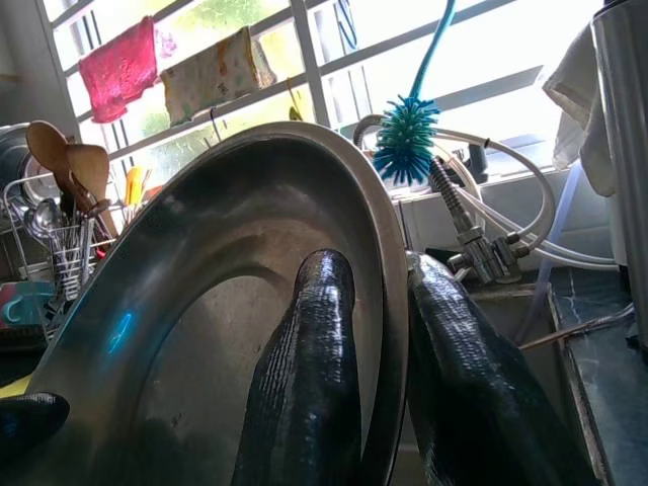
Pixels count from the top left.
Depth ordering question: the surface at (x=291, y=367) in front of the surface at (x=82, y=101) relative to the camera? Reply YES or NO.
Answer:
YES
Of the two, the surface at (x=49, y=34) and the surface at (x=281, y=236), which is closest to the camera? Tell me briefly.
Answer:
The surface at (x=281, y=236), it seems.
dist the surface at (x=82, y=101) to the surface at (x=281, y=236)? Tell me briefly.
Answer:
Close to 0.939 m.
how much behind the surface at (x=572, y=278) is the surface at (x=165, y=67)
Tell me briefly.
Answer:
Just about 0.314 m.
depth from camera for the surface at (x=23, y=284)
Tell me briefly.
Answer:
Approximately 0.741 m.
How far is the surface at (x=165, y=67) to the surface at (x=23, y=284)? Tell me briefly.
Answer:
Close to 0.490 m.
